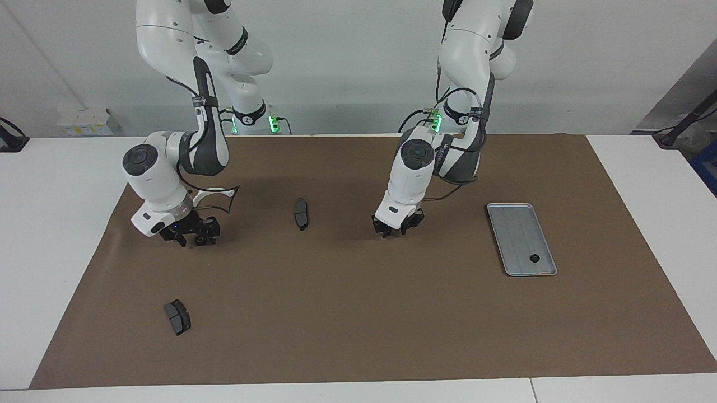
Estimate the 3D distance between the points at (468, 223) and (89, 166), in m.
1.235
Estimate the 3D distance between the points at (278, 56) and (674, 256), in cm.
170.0
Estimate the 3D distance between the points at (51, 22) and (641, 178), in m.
2.391
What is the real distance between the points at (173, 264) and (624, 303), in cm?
120.5
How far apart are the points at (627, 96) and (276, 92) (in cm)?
196.9
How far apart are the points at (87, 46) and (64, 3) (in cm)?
18.6
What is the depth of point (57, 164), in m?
1.135
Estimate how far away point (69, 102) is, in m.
1.794
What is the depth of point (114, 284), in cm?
89.9
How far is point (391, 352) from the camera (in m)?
0.816
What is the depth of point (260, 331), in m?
0.839
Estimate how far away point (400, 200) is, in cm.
76.7
